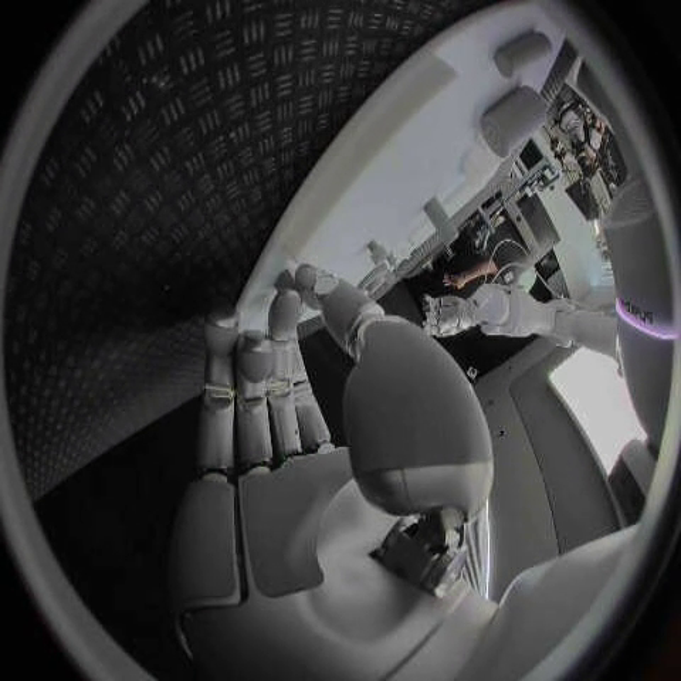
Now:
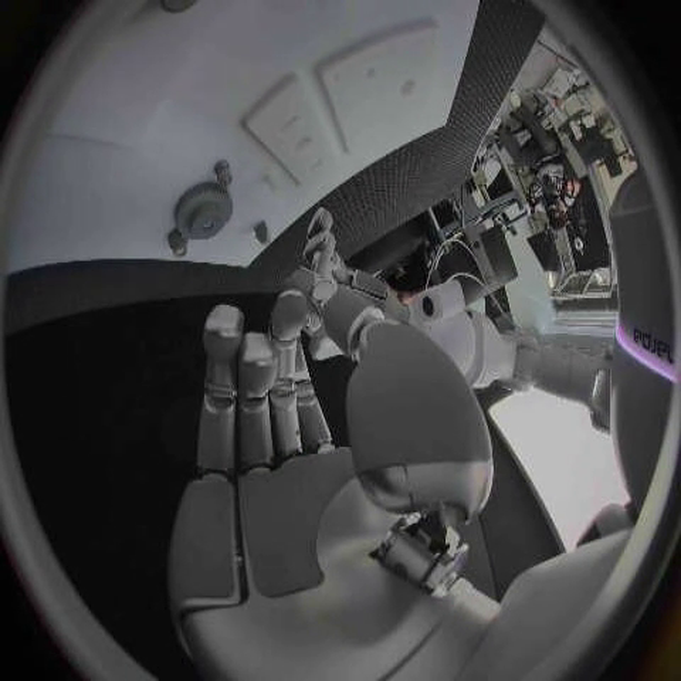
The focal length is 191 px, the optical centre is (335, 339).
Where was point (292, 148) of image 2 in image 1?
[421, 235]
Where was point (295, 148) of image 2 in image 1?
[422, 234]
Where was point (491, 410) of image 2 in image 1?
[552, 375]
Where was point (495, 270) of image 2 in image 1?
[539, 240]
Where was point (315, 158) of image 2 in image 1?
[426, 232]
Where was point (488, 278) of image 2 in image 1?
[533, 248]
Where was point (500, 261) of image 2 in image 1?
[542, 231]
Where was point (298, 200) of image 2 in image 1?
[408, 251]
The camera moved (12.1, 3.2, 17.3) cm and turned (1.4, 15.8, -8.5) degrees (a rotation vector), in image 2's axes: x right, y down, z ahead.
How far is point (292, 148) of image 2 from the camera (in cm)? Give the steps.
Match in image 1: (421, 235)
Lens distortion: too large to triangulate
Depth ≈ 14.7 cm
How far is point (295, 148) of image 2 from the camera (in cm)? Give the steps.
Match in image 1: (422, 234)
Lens distortion: too large to triangulate
Depth ≈ 14.9 cm
